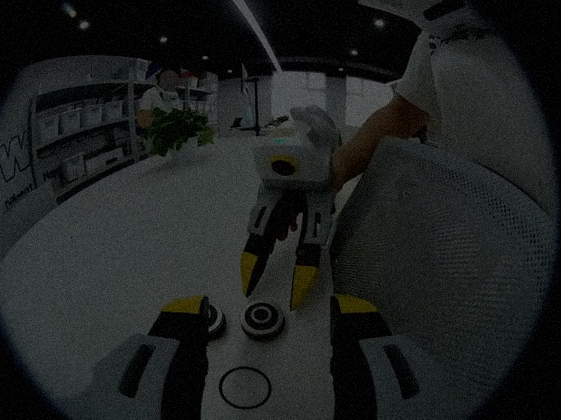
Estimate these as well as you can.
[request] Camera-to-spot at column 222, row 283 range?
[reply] Roughly 8.3 inches from the viewpoint.
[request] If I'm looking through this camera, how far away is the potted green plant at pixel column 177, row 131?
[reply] Its depth is about 27.0 inches.
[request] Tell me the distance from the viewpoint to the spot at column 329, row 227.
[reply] About 7.2 inches from the camera.
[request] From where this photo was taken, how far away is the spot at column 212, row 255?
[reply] 10.2 inches from the camera.
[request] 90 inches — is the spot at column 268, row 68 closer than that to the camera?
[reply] no
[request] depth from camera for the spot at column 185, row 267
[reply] 9.1 inches.
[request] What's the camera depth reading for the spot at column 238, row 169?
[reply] The depth is 26.3 inches.
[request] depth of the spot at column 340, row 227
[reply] Roughly 11.6 inches.
